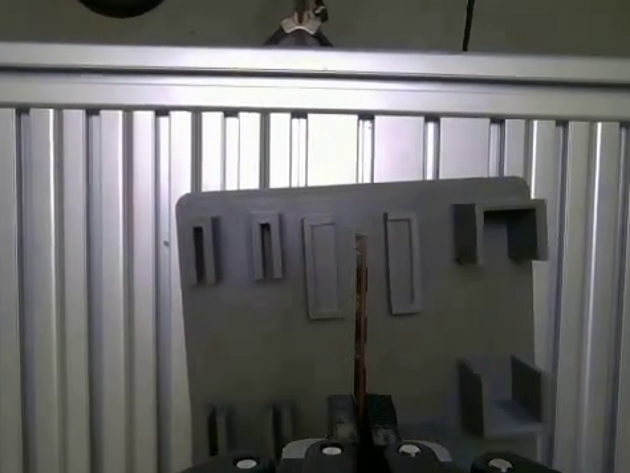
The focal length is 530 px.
the grey fixture tray at 247,353–point 472,325 distance: 5.3 in
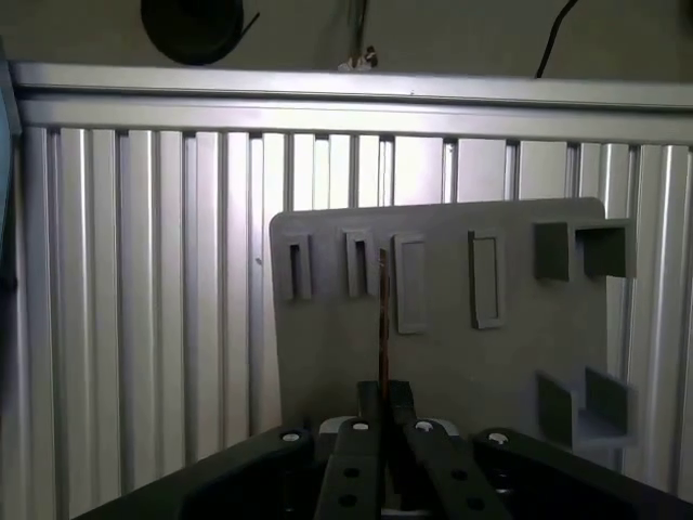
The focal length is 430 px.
the grey fixture plate at 486,358–point 82,129 distance: 11.0 in
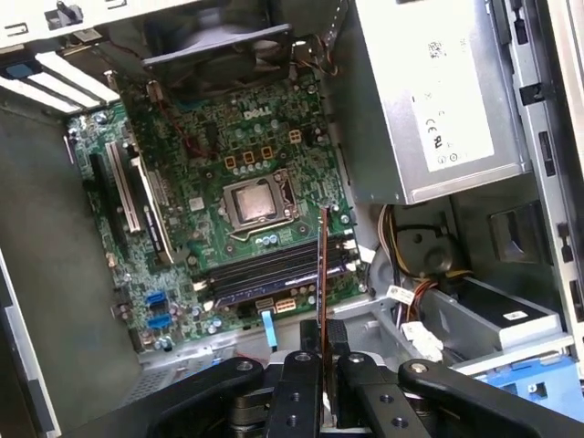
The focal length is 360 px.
the power supply at 438,91–point 21,291 distance: 11.9 in
